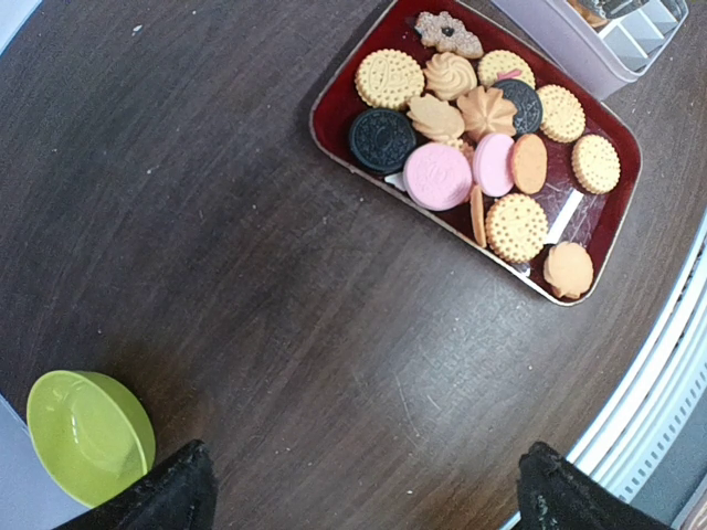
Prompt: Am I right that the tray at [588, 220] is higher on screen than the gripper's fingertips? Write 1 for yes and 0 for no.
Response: 1

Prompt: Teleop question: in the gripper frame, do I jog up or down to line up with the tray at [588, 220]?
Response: up

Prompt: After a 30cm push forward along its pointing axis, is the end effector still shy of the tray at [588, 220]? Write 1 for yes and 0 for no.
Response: 0

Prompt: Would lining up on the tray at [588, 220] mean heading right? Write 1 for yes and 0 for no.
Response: 1

